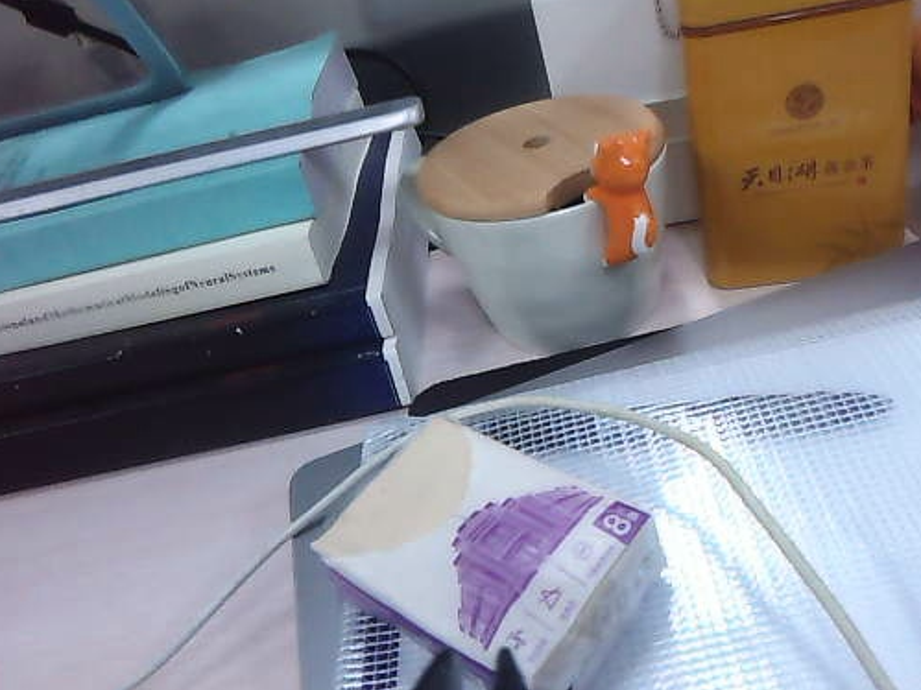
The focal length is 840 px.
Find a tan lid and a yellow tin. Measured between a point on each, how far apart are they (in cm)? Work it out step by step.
Tan lid: pixel (519, 161), depth ≈ 33.5 cm
Yellow tin: pixel (798, 8), depth ≈ 30.4 cm
Gap across the image ≈ 11.3 cm
Depth gap = 33.5 − 30.4 = 3.1 cm
Distance = √(gap across the image² + depth gap²) = √(11.3² + 3.1²) = 11.7 cm
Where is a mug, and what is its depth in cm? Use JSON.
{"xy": [543, 285], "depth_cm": 32.9}
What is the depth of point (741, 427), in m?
0.260
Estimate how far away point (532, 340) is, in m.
0.358
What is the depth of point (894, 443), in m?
0.244
